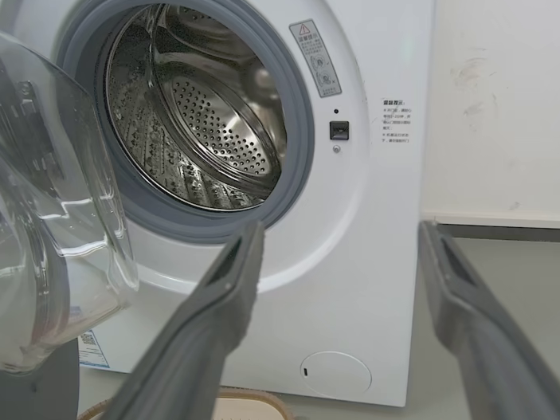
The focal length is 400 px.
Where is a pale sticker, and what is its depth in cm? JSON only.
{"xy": [306, 32], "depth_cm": 41.6}
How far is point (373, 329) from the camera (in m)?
0.571
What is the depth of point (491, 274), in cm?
98.5
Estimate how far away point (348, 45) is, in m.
0.407
